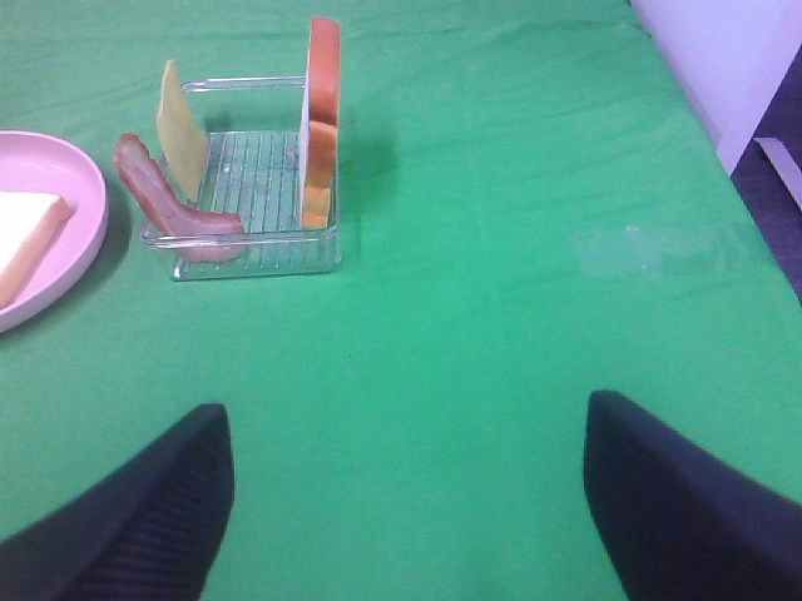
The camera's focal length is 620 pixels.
[request] How far should you strafe to line up with the bacon strip at pixel (x=140, y=172)?
[reply] Left 17.1 centimeters
[request] how far is the bacon strip at pixel (x=140, y=172) in front of gripper along the direction its pointing
[reply] 33.2 centimeters
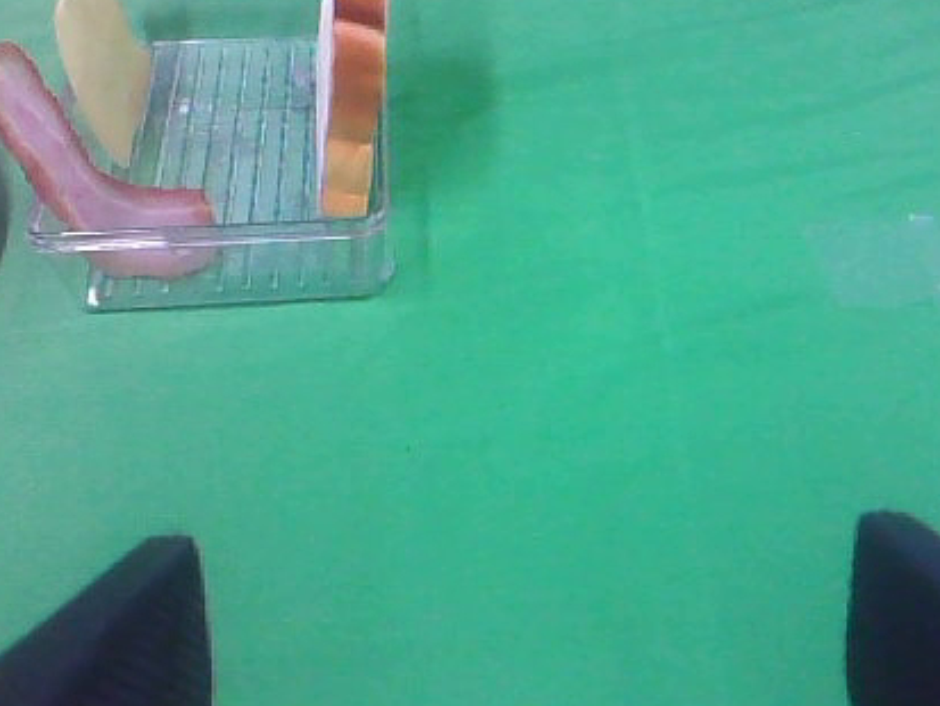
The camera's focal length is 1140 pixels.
[request] How far should you strafe to line up with the bacon strip at pixel (x=21, y=108)?
[reply] Left 17.7 centimeters
[request] how far is the bacon strip at pixel (x=21, y=108) in front of gripper along the direction its pointing
[reply] 32.9 centimeters
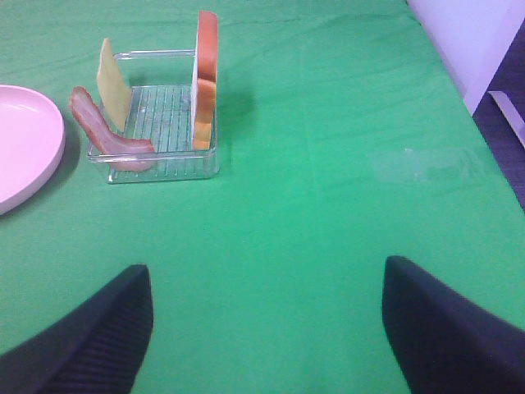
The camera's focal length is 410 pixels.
[request] How far should you strafe to line up with the cheese slice at pixel (x=113, y=90)?
[reply] Left 17.2 centimeters
[request] how far is the bacon strip at pixel (x=108, y=143) in front of gripper along the direction its pointing
[reply] 34.0 centimeters
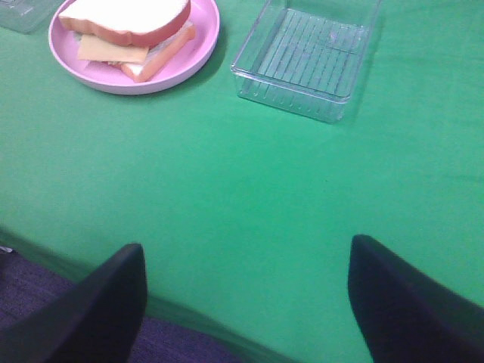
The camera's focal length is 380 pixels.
[request] How far should you strafe to line up with the green cloth at pixel (x=244, y=197)?
[reply] Right 0.8 centimeters
[request] how far is the cheese slice at pixel (x=94, y=48) in front of gripper along the direction its pointing
[reply] 37.3 centimeters
